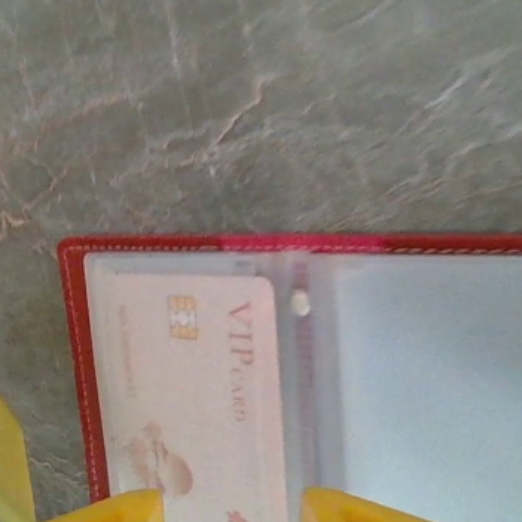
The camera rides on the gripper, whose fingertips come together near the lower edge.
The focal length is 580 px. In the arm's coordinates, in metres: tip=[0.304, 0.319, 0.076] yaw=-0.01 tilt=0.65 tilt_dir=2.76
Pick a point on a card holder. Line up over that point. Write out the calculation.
Card holder: at (493, 390)
Spot straight below the gripper: (357, 407)
Gap right in the picture ≈ 0.028 m
Gap up in the picture ≈ 0.010 m
Picture right, in the arm's axes = (cos(yaw), sin(yaw)) = (cos(-0.01), sin(-0.01)) = (1.000, -0.010)
Picture up, in the arm's axes = (-sin(yaw), cos(yaw)) = (0.010, 1.000)
Move = gap right * picture right + gap up * picture up = 0.028 * (1.000, -0.010) + 0.010 * (0.010, 1.000) = (0.028, 0.010) m
New position = tip + move = (0.304, 0.319) + (0.028, 0.010) = (0.332, 0.329) m
Length of the move = sqrt(0.028^2 + 0.010^2) = 0.030 m
Lined up before the move (within 0.02 m)? 0.030 >= 0.02, so no
